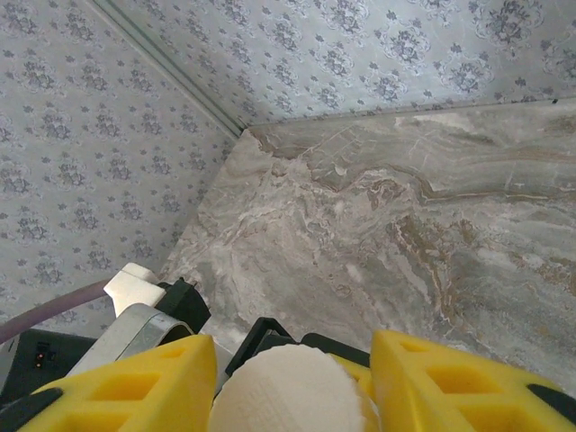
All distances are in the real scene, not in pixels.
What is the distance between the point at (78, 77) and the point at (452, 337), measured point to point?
roughly 72.2 cm
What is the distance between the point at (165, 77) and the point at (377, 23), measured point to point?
roughly 48.6 cm
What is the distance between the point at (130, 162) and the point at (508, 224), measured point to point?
roughly 66.8 cm
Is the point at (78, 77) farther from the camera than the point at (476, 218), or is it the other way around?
the point at (78, 77)
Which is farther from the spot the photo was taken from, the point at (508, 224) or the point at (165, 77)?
the point at (165, 77)
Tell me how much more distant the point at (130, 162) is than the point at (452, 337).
roughly 38.2 cm
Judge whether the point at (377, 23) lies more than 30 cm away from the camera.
yes
